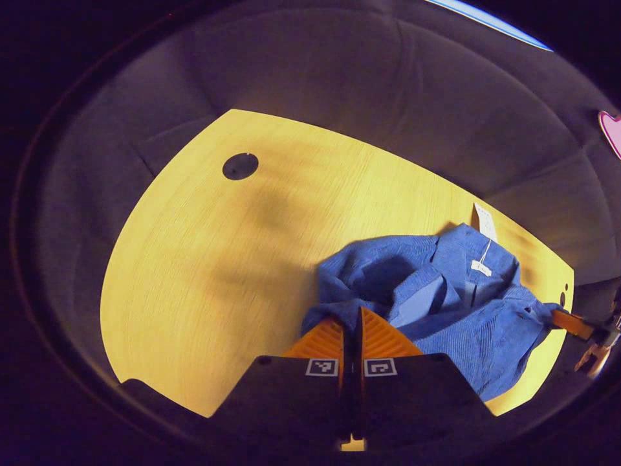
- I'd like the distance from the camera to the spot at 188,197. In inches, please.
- 11.5in
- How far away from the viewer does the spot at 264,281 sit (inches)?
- 9.7in
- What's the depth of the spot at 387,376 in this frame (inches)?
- 2.3in
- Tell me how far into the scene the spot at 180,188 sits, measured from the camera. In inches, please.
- 11.8in
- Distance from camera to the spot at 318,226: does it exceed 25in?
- nope
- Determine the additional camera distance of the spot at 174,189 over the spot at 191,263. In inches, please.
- 1.9in
